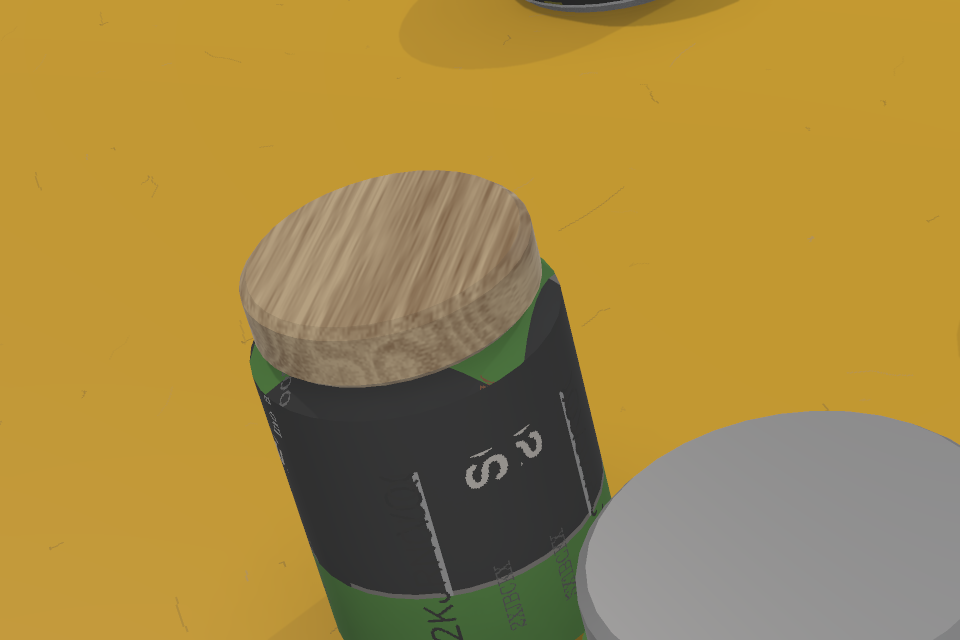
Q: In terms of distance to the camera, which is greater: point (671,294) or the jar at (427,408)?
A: point (671,294)
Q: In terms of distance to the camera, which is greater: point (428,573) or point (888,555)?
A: point (428,573)
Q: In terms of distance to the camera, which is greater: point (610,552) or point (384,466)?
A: point (384,466)
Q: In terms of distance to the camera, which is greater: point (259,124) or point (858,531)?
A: point (259,124)
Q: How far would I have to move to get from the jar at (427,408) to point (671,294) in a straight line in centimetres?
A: 17.2
